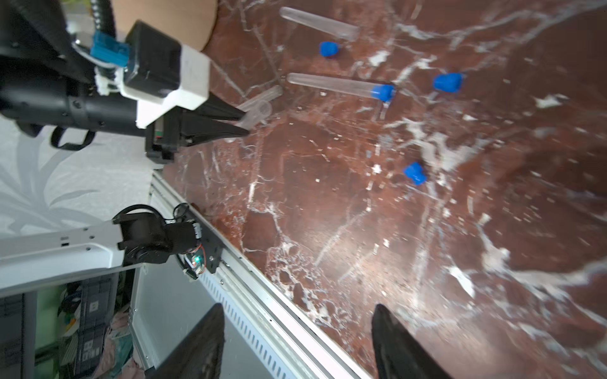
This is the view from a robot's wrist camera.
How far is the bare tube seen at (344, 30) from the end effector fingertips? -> 31.6 cm
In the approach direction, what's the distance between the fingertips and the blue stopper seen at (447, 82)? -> 16.3 cm
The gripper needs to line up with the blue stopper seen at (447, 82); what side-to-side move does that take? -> right 14.2 cm
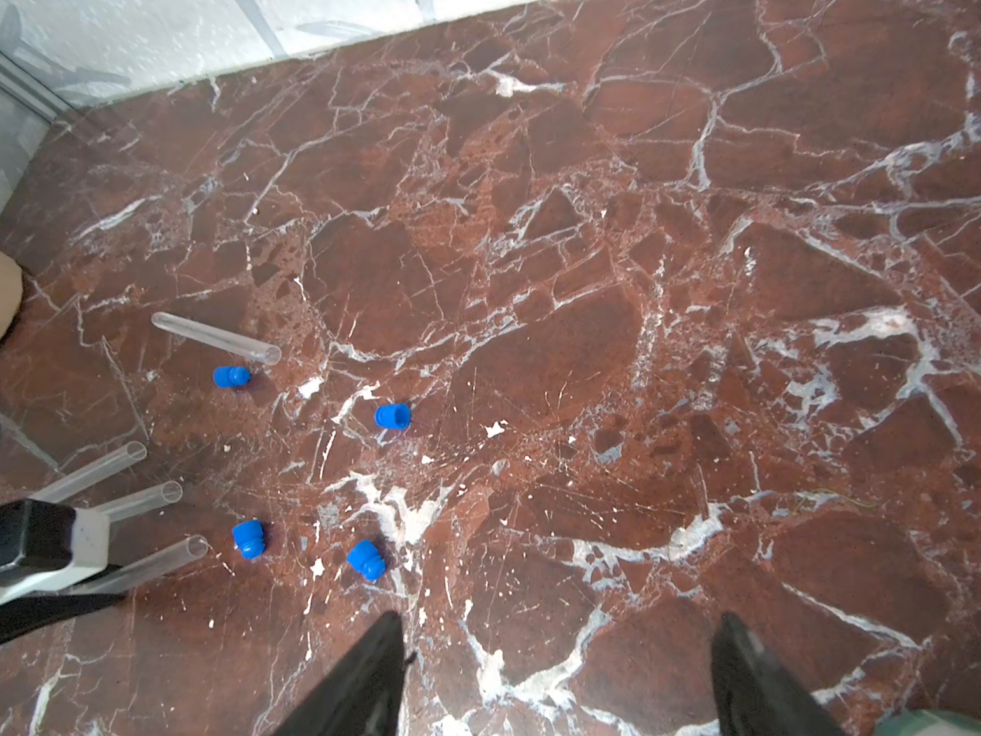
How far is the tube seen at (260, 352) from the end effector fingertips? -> 34.9 cm
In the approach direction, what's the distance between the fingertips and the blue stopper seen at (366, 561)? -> 12.6 cm
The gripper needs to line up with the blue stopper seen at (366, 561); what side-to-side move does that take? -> left 11.6 cm
